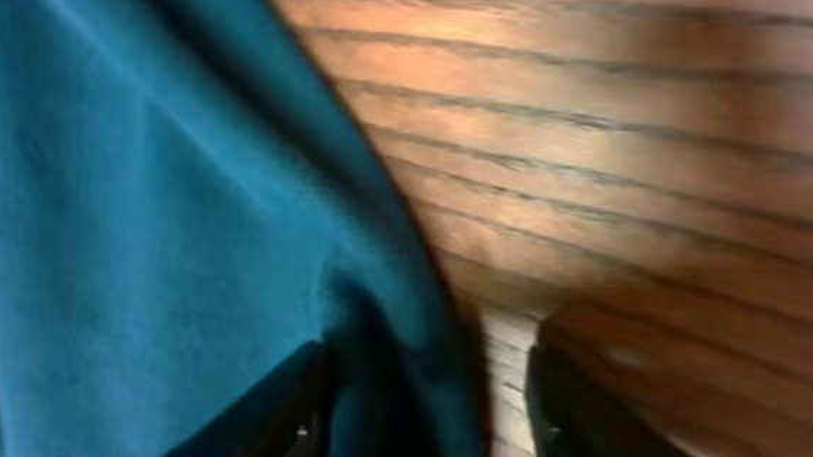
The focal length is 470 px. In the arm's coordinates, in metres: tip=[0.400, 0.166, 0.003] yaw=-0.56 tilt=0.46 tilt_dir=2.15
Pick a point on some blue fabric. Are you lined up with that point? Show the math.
Blue fabric: pixel (194, 233)
Spot straight below the gripper: (438, 353)
Gap right in the image ≈ -0.066 m
Gap up in the image ≈ 0.019 m
Image right, in the arm's axes = (cos(yaw), sin(yaw)) = (cos(-0.56), sin(-0.56)) = (0.847, -0.531)
Image up, in the arm's axes = (-sin(yaw), cos(yaw)) = (0.531, 0.847)
Move = gap right × image right + gap up × image up = -0.066 × (0.847, -0.531) + 0.019 × (0.531, 0.847) = (-0.046, 0.051) m
New position = tip + move = (0.400, 0.166) + (-0.046, 0.051) = (0.354, 0.217) m
Distance to move = √((-0.046)² + 0.051²) = 0.069 m
Lined up (within 0.02 m)? 0.069 ≥ 0.02, so no
